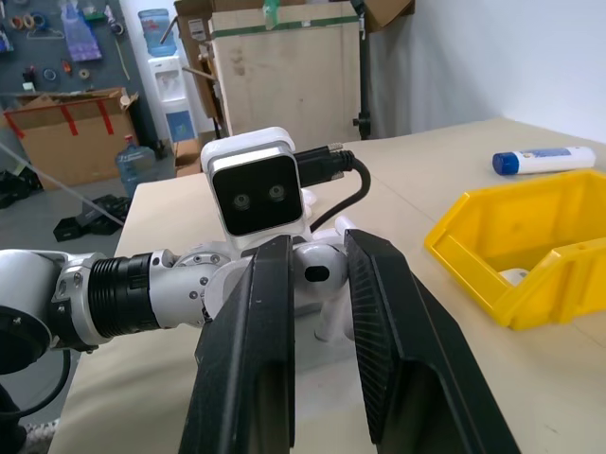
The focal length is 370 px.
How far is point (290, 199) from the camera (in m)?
0.178
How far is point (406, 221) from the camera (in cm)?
46.1
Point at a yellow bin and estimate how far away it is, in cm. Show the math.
Position in the image: (542, 226)
Endpoints: (510, 184), (538, 324)
Size in pixels = √((538 - 510)² + (324 - 184)²) = 143 px
Actual size ≈ 12.3 cm
Depth = focal length × actual size / size in pixels = 370 × 12.3 / 143 = 31.8 cm
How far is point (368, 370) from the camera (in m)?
0.071
